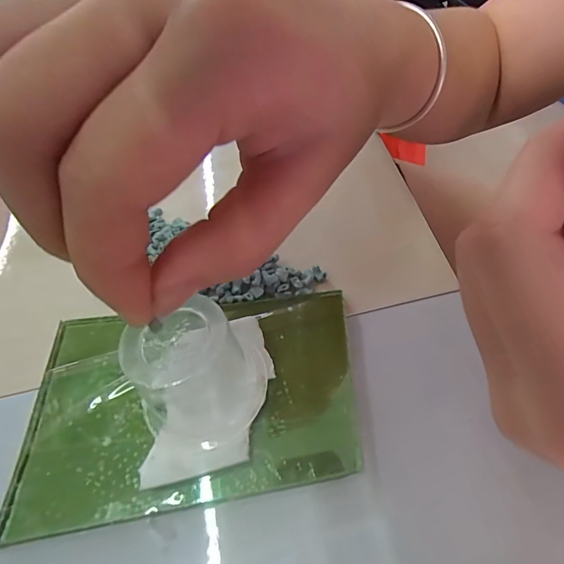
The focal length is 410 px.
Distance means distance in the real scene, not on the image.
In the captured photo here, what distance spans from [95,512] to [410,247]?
0.444 feet

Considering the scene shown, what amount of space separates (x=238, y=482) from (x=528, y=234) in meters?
0.105

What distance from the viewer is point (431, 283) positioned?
0.161 meters

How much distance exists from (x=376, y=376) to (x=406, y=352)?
15 mm

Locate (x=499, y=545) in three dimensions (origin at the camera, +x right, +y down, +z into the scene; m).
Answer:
(0.060, 0.071, 0.111)

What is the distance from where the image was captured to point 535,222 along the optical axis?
0.242 ft

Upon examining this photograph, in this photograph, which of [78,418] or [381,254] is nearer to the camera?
[78,418]

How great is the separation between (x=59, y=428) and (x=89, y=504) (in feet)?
0.086

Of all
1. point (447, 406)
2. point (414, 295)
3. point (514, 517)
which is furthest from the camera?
point (414, 295)

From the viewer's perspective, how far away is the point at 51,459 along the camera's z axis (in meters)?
0.140

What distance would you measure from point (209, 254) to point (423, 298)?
93mm

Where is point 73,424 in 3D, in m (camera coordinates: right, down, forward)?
(-0.063, 0.043, 0.146)

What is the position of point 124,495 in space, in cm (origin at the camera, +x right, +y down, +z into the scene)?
(-4.2, 5.9, 13.1)

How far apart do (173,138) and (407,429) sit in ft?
0.365

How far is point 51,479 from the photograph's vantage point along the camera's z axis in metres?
0.137

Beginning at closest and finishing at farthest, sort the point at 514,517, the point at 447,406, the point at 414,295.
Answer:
1. the point at 514,517
2. the point at 447,406
3. the point at 414,295

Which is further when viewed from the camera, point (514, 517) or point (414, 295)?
point (414, 295)

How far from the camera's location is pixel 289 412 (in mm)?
137

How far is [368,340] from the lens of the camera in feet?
0.504

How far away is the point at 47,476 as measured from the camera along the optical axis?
0.138 m

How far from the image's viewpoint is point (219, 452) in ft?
0.430

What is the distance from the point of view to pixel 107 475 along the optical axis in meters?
0.135

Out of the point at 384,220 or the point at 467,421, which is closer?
the point at 467,421
